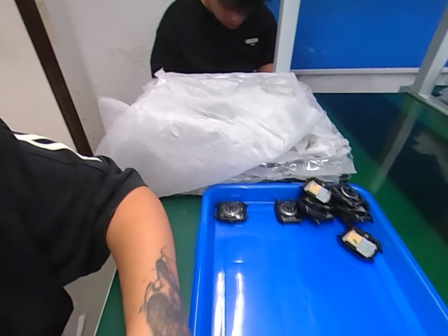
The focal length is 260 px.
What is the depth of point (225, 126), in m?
0.334
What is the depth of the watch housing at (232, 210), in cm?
37.7
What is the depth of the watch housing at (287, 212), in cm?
37.5
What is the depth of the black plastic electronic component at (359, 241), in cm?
33.2
